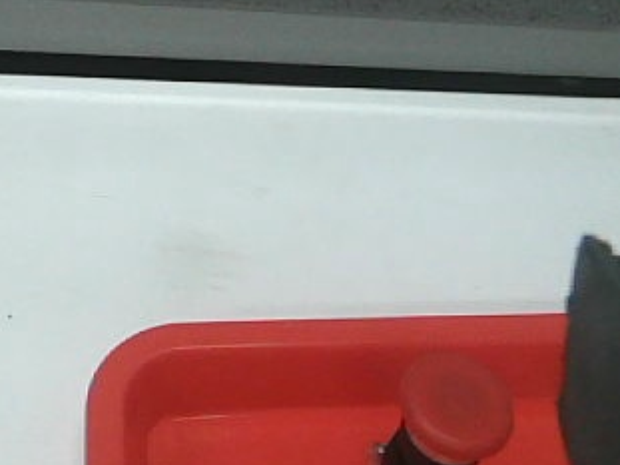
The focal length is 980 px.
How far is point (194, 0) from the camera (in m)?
0.527
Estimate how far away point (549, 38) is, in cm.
58.5
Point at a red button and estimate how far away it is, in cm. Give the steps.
Position in the image: (459, 418)
Opposite edges: (403, 410), (511, 410)
Apparent size = 511 − 403 = 108 px
Actual size ≈ 3.7 cm
Distance = focal length × actual size / apparent size = 980 × 3.7 / 108 = 33.6 cm
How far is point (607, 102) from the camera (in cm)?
60.2
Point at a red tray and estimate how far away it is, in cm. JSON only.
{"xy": [230, 430], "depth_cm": 39.4}
